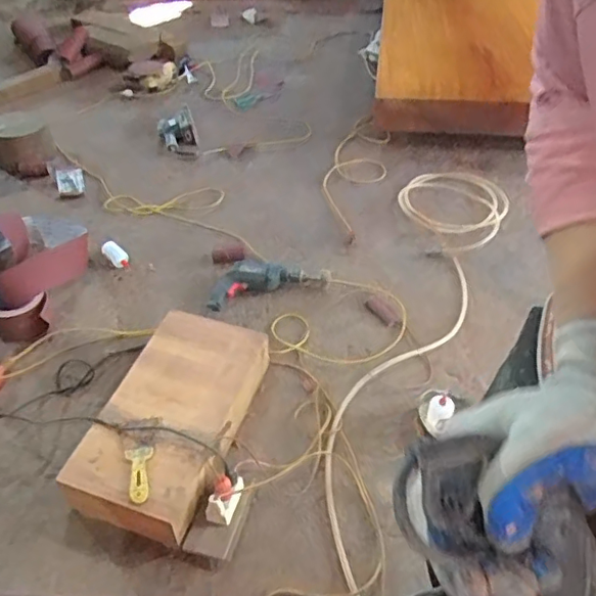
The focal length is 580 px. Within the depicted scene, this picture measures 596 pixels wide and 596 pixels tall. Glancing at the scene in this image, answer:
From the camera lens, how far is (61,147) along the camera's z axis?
2330 millimetres

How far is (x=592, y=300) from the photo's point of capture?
0.336 metres

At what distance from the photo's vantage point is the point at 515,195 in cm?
214.6

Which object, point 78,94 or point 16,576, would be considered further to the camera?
point 78,94

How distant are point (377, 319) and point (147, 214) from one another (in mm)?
958

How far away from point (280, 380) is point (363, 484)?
34.6cm

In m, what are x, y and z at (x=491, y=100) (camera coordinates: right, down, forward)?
(0.749, -0.769, 2.300)

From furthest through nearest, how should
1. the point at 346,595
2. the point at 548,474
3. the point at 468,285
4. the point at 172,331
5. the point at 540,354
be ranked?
the point at 468,285 → the point at 172,331 → the point at 346,595 → the point at 540,354 → the point at 548,474

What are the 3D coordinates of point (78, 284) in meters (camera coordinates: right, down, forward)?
(-0.684, -0.042, 1.778)

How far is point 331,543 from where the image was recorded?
4.172 ft

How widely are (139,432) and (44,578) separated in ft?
1.120

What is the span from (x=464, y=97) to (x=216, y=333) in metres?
1.460

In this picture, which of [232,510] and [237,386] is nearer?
[232,510]

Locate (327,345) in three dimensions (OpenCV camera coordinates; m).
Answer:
(0.081, 0.131, 1.646)

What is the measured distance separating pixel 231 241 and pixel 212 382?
2.116ft

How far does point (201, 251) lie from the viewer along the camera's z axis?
1934 millimetres

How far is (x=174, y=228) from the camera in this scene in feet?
6.652

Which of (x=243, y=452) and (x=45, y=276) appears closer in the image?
(x=243, y=452)

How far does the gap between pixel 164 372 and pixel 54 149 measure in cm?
136.7

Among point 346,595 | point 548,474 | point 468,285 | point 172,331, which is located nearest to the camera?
point 548,474

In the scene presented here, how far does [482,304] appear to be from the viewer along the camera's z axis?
5.718 ft

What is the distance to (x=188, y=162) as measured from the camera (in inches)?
91.07

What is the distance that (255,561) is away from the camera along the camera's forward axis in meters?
1.241
